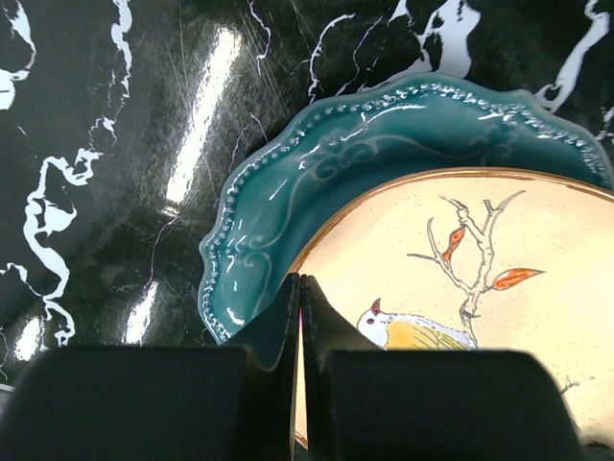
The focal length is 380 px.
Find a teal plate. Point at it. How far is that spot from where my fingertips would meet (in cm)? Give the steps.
Where the fingertips would meet: pixel (303, 282), depth ≈ 14.9 cm
Teal plate: pixel (317, 182), depth ≈ 16.3 cm
Ahead = object depth - fingertip depth = 16.3 - 14.9 = 1.4 cm
Right of the fingertips ≈ 0.6 cm
Down from the fingertips ≈ -4.2 cm
Distance = √(ahead² + right² + down²) = √(1.4² + 0.6² + (-4.2)²) = 4.5 cm
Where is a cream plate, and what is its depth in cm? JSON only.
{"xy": [480, 288], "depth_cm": 18.0}
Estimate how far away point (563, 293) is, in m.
0.177
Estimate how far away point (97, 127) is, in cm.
16.6
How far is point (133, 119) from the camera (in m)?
0.164
